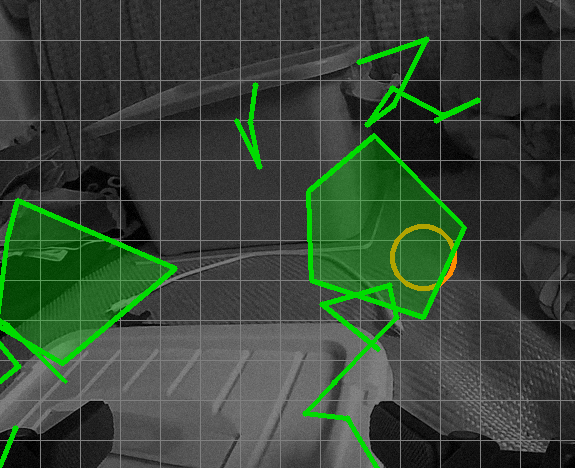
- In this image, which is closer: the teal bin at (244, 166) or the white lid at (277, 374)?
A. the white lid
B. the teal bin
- A
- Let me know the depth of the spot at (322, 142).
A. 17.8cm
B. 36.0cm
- B
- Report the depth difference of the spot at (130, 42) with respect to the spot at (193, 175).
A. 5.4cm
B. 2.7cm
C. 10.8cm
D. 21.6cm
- D
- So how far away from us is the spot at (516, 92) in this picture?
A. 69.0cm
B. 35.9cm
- B
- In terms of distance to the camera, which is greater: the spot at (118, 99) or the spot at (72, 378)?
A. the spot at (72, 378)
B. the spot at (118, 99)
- B
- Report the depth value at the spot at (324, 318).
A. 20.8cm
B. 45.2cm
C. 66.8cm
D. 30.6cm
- D
